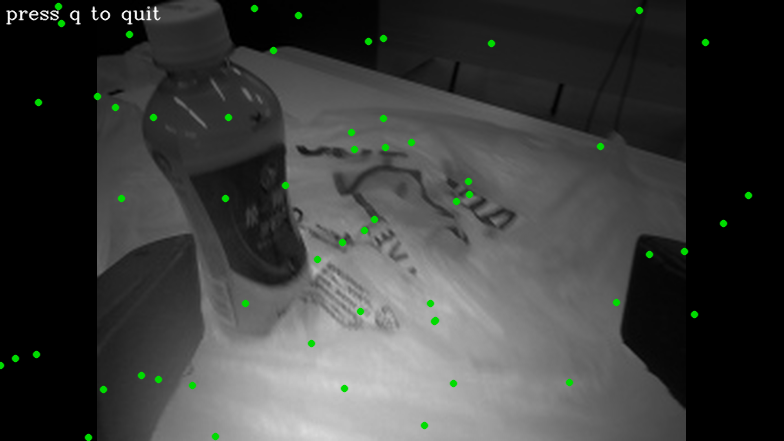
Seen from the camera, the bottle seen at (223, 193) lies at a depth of 7.9 in.
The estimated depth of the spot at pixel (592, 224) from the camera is 12.7 in.
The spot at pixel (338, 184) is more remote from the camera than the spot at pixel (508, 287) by 2.7 in.
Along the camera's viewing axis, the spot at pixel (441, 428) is 8.5 in out.
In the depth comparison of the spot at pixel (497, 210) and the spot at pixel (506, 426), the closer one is the spot at pixel (506, 426).
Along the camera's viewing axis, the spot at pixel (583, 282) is 11.1 in out.
